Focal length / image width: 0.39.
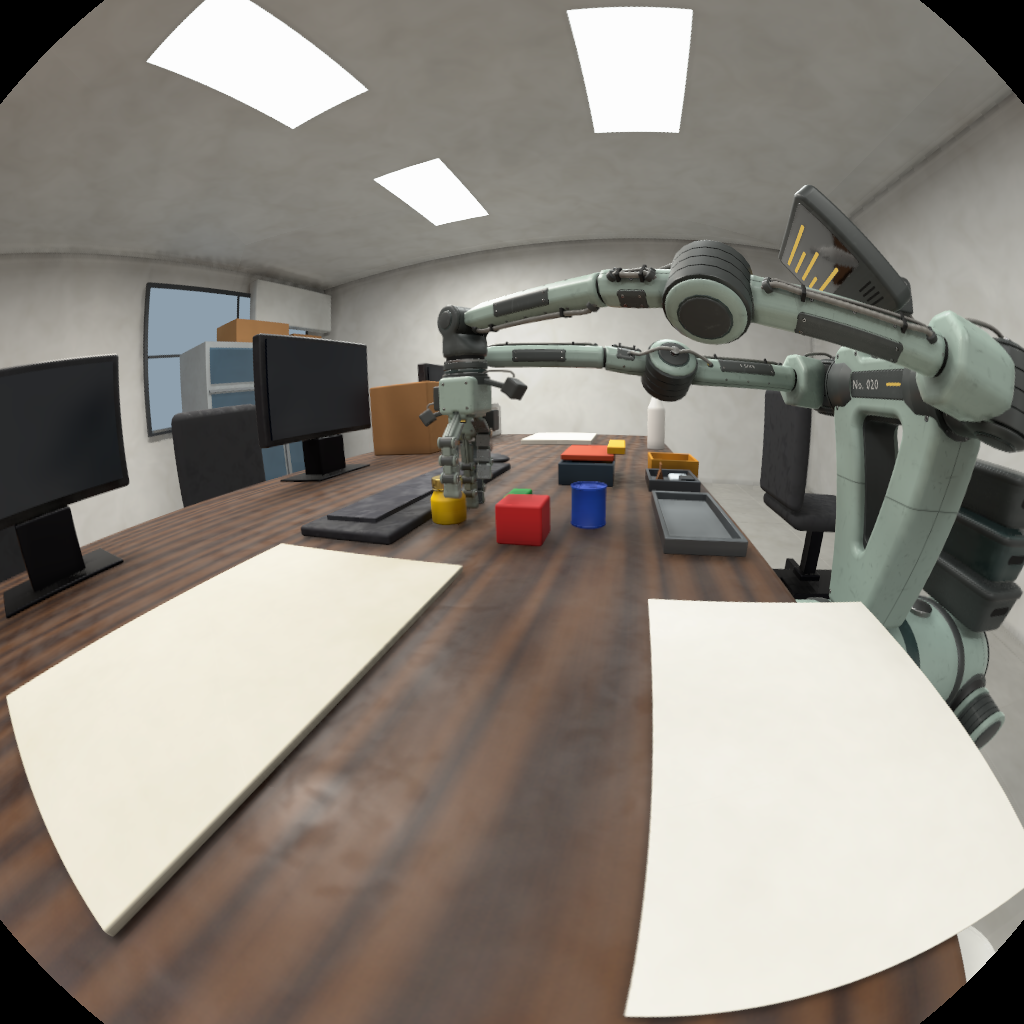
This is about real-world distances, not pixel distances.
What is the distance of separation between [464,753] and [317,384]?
3.787 ft

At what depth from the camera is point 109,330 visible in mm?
2057

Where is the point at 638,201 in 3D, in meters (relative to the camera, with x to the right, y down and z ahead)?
(1.221, -2.998, 2.846)

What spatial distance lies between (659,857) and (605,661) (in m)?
0.160

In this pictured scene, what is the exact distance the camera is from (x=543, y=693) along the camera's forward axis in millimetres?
243

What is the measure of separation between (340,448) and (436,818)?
120.2cm

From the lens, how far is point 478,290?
446.5 centimetres

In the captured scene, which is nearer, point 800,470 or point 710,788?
point 710,788

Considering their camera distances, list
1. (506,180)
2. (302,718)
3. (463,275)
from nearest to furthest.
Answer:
(302,718) < (506,180) < (463,275)

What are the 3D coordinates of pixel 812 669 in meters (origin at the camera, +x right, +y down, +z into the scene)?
(0.223, 0.117, 0.217)

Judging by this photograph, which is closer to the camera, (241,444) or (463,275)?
(241,444)

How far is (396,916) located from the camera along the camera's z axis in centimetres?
9.5

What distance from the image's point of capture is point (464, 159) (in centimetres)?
220.1

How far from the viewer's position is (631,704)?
0.225 m

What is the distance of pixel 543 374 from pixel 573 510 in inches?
170.60

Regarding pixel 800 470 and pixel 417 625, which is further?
pixel 800 470

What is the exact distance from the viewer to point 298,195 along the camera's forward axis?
2263mm

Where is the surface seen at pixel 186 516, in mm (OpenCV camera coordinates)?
(-786, 11, 726)

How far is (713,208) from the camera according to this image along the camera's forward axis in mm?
2711

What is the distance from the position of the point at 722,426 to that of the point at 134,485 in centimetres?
647.0

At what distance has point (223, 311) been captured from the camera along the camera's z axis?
3337 mm

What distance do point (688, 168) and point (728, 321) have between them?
11.276 feet

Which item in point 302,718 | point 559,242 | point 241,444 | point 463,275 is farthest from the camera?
point 463,275
